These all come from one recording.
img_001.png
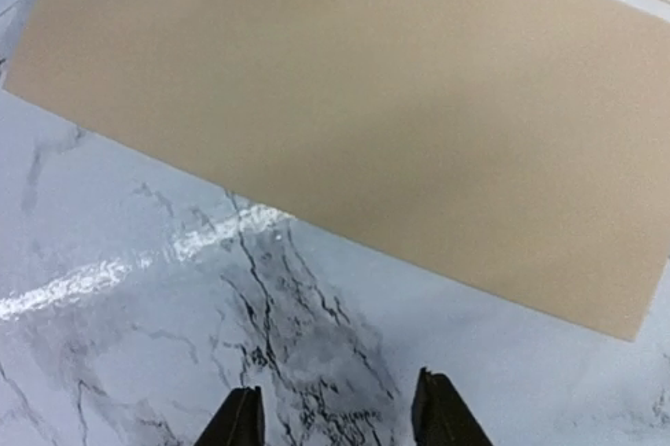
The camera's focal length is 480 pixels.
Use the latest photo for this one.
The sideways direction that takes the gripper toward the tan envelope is right.
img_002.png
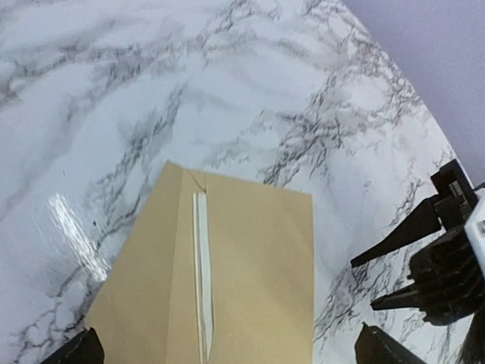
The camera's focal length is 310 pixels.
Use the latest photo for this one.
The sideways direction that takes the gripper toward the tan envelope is left.
